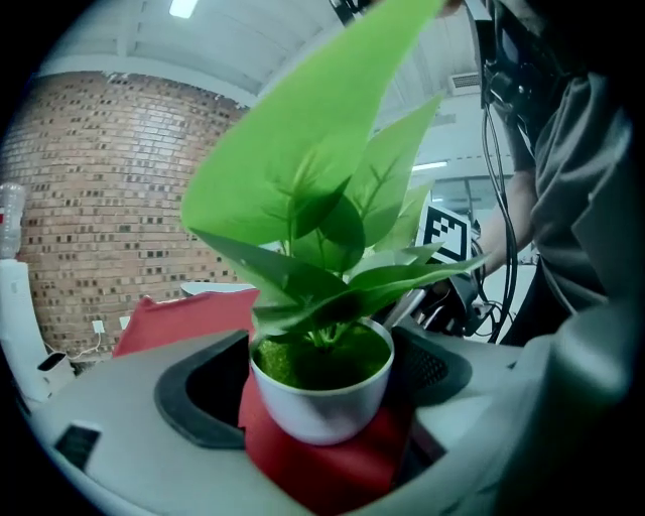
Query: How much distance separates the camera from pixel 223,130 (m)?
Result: 1.234 meters
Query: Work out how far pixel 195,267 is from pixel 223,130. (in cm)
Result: 148.6 centimeters
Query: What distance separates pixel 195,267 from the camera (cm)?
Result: 113.6 centimeters
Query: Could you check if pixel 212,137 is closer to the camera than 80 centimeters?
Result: no
